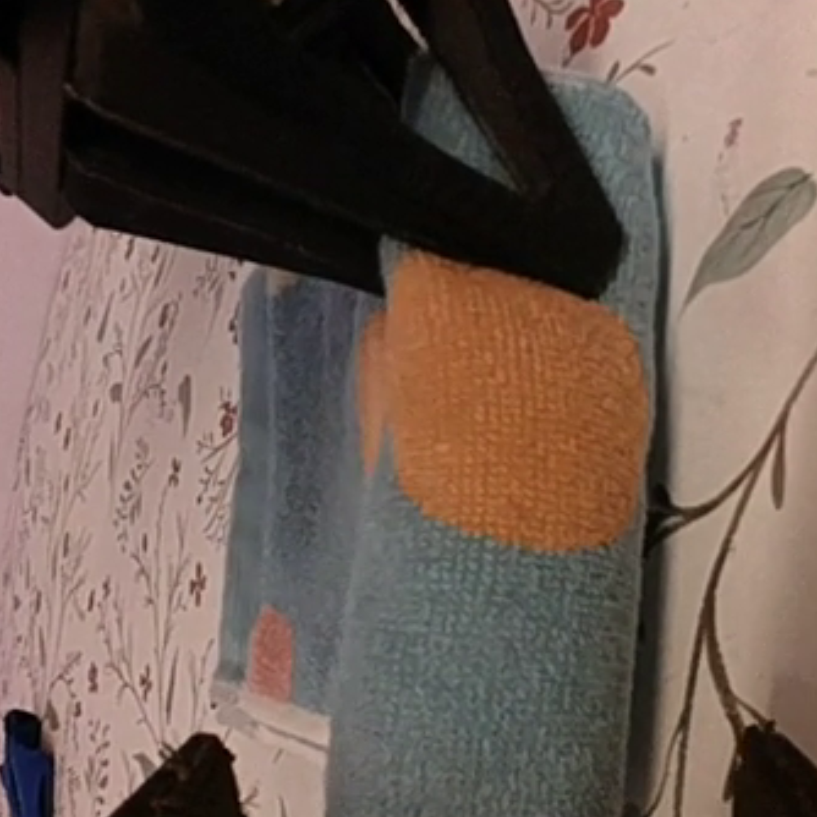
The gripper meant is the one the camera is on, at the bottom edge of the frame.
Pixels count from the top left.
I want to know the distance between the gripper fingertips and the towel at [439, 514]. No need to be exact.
approx. 3 centimeters
